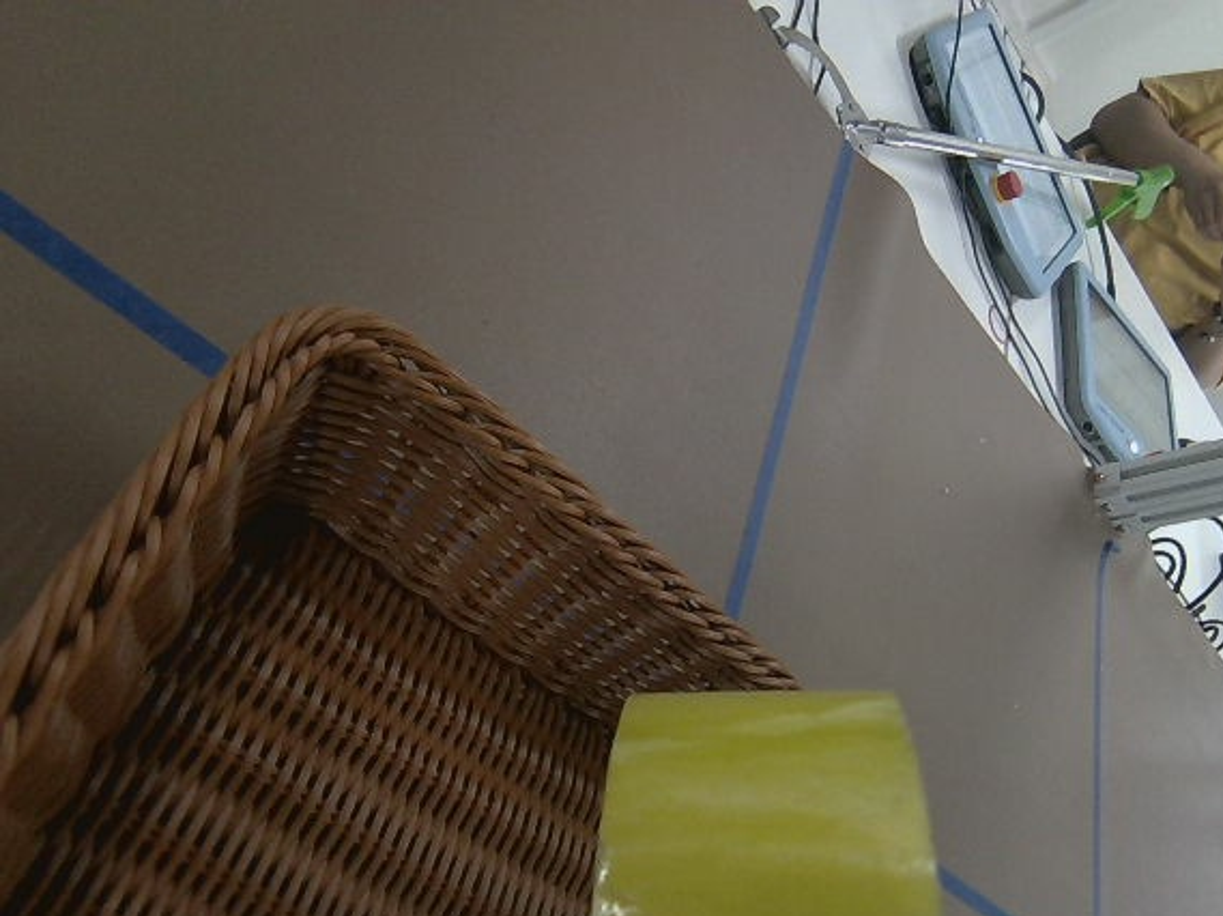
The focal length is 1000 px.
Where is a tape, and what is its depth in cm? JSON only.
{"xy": [766, 902], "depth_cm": 11.6}
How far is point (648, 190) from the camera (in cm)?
47.0
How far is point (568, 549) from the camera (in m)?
0.301
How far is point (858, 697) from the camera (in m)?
0.145
